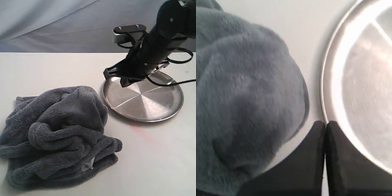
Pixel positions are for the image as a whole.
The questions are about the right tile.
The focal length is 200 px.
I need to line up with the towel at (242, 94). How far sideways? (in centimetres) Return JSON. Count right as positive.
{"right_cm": -7}
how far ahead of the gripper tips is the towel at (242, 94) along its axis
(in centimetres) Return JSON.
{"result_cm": 5}
